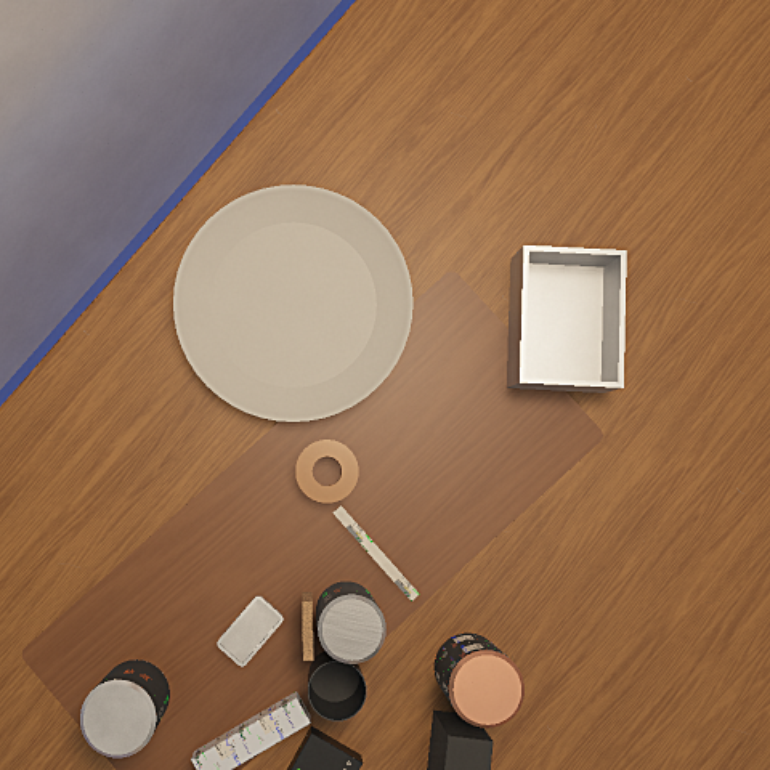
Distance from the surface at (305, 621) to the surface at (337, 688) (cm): 12
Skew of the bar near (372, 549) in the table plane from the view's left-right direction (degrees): 48
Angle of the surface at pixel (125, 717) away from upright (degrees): 90
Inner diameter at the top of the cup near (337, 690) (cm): 6
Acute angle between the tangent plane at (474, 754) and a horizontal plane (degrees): 0
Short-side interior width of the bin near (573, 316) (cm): 10
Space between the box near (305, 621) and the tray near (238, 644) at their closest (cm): 2
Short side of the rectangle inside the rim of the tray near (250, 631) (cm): 3
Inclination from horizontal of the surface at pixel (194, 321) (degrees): 21
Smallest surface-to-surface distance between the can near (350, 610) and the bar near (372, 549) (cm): 3
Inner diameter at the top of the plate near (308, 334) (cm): 26
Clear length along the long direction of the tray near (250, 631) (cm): 6
